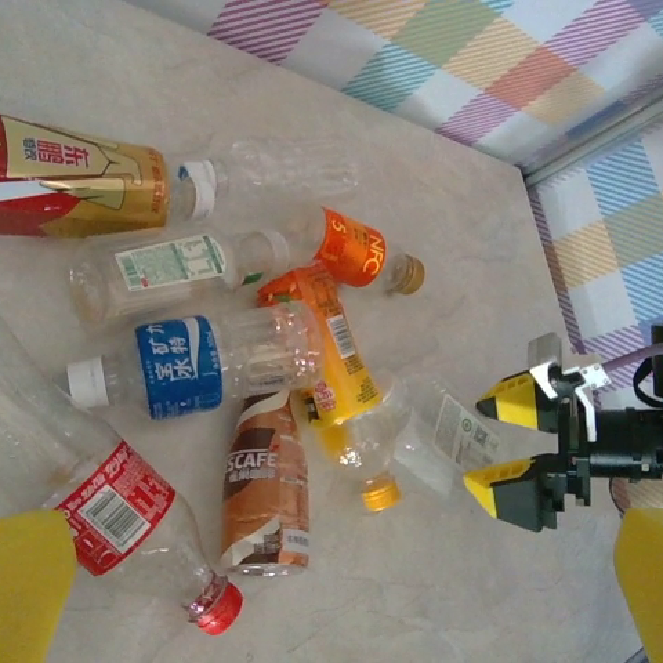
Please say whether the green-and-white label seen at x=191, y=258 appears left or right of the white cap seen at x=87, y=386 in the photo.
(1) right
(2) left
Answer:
1
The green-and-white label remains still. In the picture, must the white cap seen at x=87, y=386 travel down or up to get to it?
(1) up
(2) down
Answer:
1
